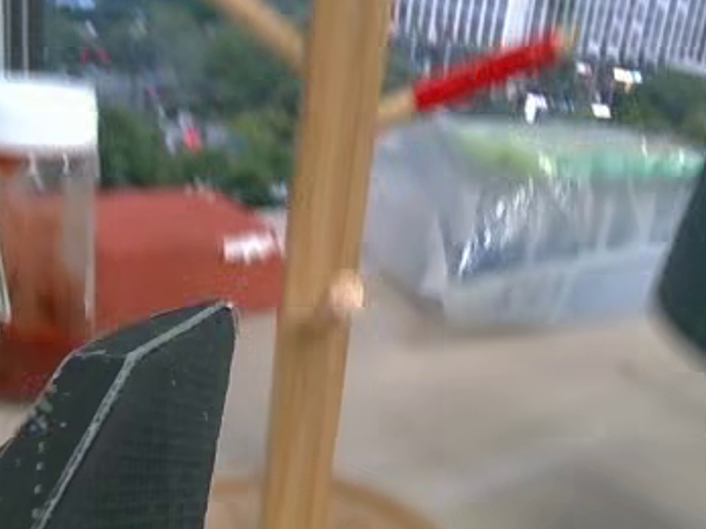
[request] Give me the direct distance from the tree post at <326, 196> to the surface at <33, 202>. Give it in inches. A rough figure will do.
[reply] 7
[request] need distance the surface at <192, 310> to the surface at <76, 184>
Give it in inches. A rough figure will do.
[reply] 11
[request] Estimate the distance between the camera and the surface at <523, 436>. Give it in inches. A rough figure will do.
[reply] 16
[request] For this image, is the camera closer to the tree post at <326, 196> or not, when compared with the surface at <76, 184>? Return a boolean.
[reply] True
[request] Quick check: how far is the surface at <560, 230> from the surface at <407, 287>, in inches? A rough figure will do.
[reply] 5
[request] Given the surface at <407, 287> and the surface at <192, 310>, return the one closer to the camera.
[reply] surface at <192, 310>
